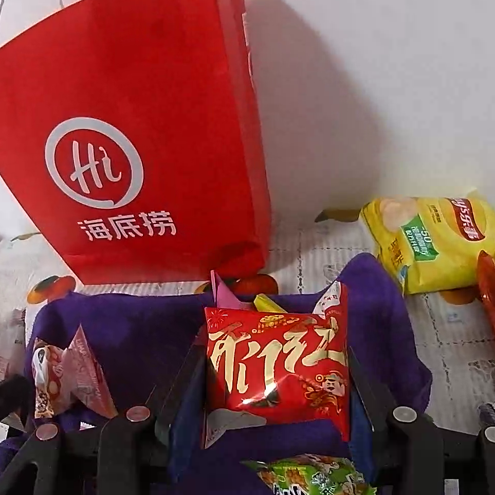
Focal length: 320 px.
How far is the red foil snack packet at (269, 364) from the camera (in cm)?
10.2
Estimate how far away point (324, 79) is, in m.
0.257
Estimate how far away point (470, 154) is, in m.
0.302
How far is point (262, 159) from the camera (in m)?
0.300
